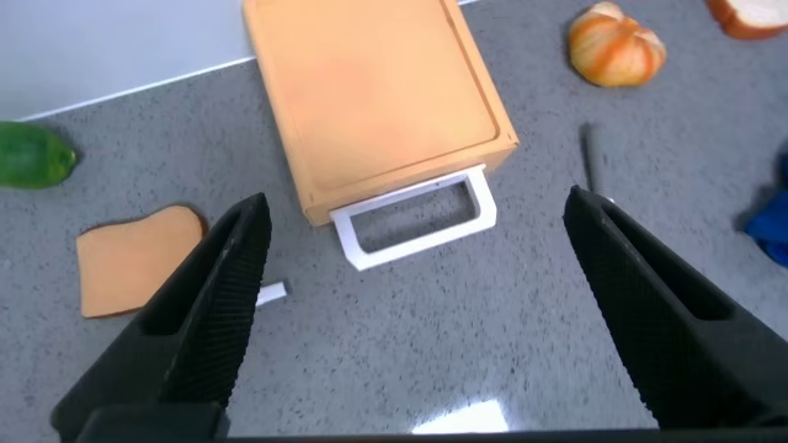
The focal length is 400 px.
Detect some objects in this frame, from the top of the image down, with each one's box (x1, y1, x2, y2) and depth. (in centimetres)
wooden box: [244, 0, 518, 225], 35.3 cm
green avocado: [0, 122, 76, 190], 35.2 cm
blue cloth: [745, 156, 788, 267], 39.3 cm
bread slice: [76, 206, 203, 317], 35.9 cm
white stick: [256, 282, 287, 308], 36.9 cm

